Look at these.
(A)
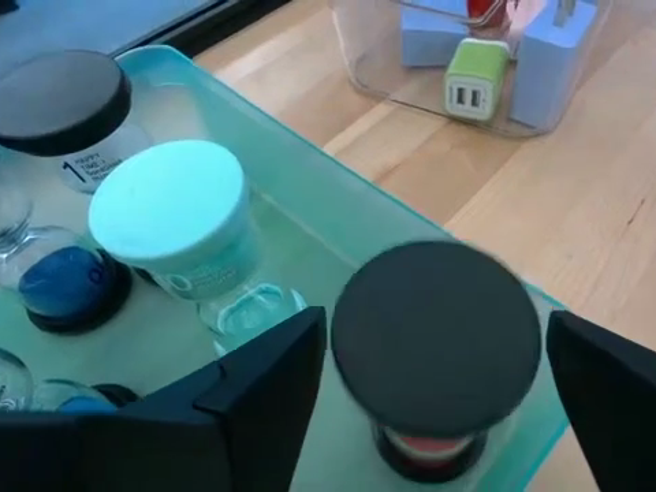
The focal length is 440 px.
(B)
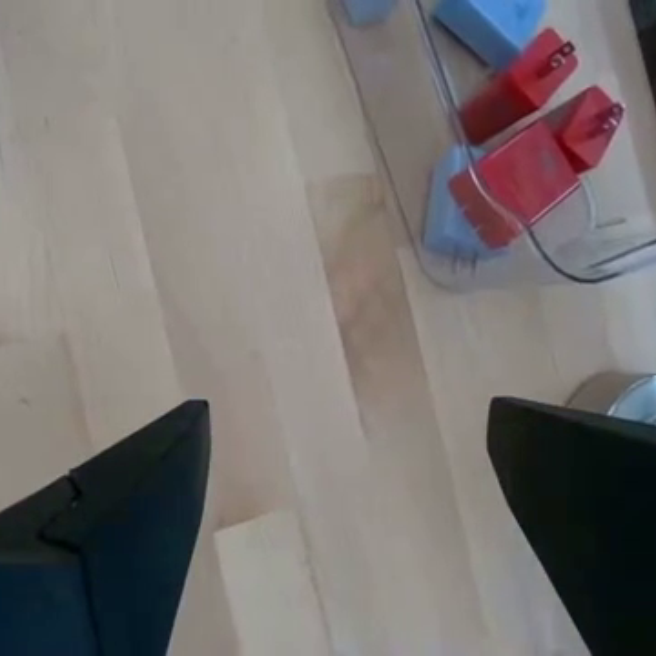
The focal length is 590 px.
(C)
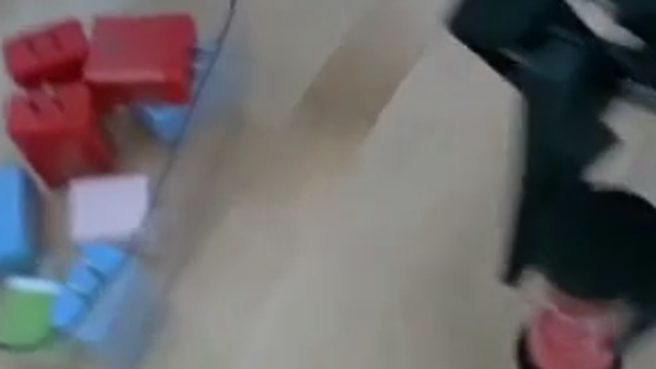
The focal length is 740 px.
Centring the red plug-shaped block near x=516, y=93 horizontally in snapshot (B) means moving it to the left.
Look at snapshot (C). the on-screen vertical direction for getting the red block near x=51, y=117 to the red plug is up
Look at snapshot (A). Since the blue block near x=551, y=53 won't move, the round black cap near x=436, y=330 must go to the right in the image to meet it.
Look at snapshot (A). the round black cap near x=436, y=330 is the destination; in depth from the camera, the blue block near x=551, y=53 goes closer
